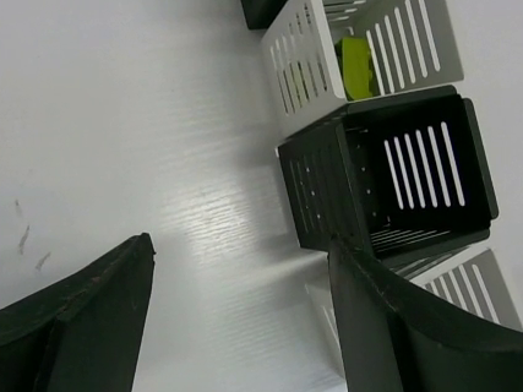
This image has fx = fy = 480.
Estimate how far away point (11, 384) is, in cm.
6.7
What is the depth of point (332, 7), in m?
0.32
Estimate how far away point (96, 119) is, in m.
0.31
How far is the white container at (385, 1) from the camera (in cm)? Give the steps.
Physical span ≈ 12.2 cm
Opposite edges: (264, 58), (447, 13)
Span in the image = √((447 - 264)² + (58 - 13)²) = 188 px
Distance from the camera = focal length · physical span / span in the image = 480 · 12.2 / 188 = 31.1 cm
